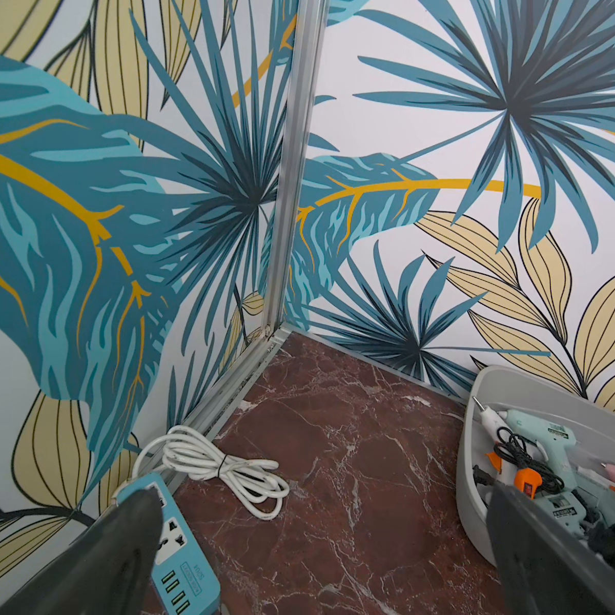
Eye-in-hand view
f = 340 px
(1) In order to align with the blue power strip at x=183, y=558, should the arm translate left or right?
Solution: Left.
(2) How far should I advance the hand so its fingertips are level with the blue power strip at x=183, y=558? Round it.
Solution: ~15 centimeters.
